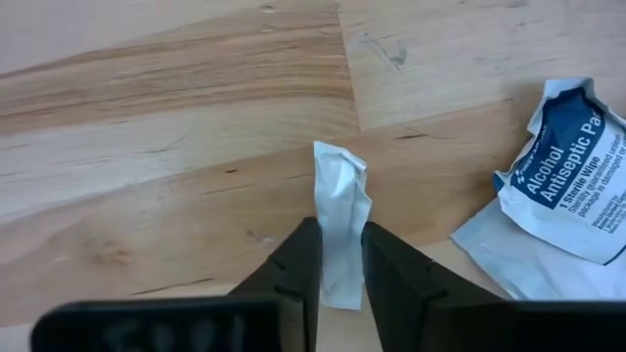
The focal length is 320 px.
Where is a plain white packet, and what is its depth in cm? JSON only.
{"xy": [342, 199], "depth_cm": 10.2}
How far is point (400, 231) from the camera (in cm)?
11.2
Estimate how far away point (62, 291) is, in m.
0.123
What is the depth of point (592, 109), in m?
0.092
